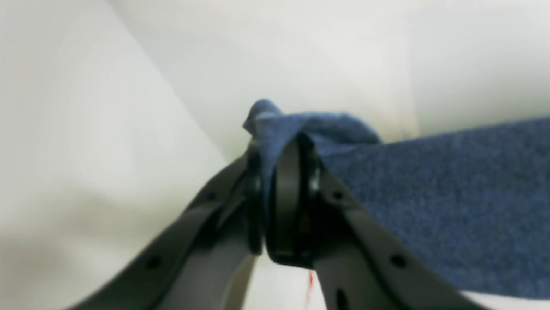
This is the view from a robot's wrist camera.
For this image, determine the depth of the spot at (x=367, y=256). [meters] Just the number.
0.062
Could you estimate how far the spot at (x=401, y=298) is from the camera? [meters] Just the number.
0.052
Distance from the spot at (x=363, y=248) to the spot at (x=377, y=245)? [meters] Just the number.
0.003
